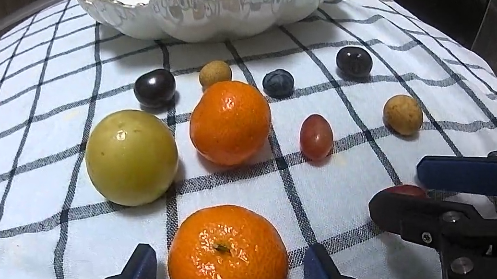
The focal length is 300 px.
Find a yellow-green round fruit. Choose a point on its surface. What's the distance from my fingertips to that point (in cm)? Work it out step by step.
Where the fingertips would meet: pixel (228, 250), depth: about 13.1 cm
Yellow-green round fruit: pixel (132, 157), depth: about 12.6 cm
Ahead = object depth - fingertip depth = 12.6 - 13.1 = -0.5 cm
Right of the fingertips: about -4.3 cm
Down from the fingertips: about -4.2 cm
Total distance = sqrt(ahead^2 + right^2 + down^2) = sqrt((-0.5)^2 + (-4.3)^2 + (-4.2)^2) = 6.0 cm
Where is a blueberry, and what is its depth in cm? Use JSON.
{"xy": [277, 83], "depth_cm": 18.9}
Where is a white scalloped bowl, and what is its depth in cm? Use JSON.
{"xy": [209, 13], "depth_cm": 18.4}
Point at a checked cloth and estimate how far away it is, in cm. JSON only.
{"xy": [7, 183], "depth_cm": 16.5}
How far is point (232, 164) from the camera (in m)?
0.150
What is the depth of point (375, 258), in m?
0.123
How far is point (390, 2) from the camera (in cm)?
29.4
